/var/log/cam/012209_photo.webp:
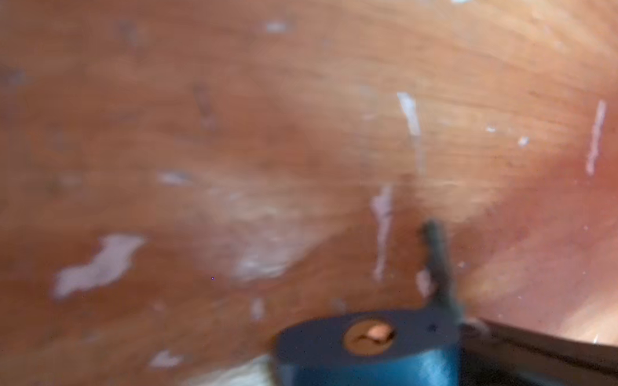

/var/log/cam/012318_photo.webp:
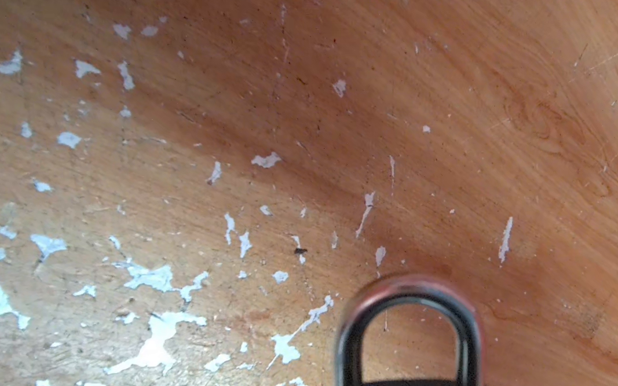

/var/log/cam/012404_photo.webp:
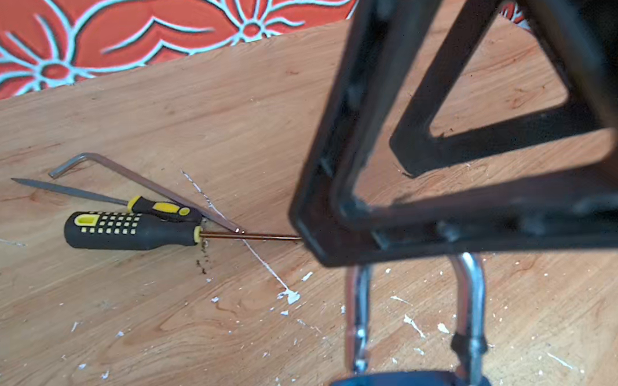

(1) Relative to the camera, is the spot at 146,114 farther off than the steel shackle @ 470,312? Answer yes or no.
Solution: Yes.
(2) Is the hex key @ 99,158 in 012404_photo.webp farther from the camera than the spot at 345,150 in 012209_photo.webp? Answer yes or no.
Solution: Yes.
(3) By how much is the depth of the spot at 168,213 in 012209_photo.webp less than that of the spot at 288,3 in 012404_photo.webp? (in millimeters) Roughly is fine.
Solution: 545 mm.
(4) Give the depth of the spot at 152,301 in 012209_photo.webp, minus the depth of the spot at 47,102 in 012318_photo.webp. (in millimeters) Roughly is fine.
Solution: -84 mm.
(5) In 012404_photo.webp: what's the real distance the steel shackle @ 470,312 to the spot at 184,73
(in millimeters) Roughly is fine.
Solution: Roughly 518 mm.
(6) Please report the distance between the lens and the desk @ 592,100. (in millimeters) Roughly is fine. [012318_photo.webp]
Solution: Roughly 234 mm.
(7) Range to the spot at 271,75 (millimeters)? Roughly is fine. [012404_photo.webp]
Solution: Roughly 536 mm.
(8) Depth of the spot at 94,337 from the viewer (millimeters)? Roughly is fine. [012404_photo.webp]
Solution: Roughly 320 mm.
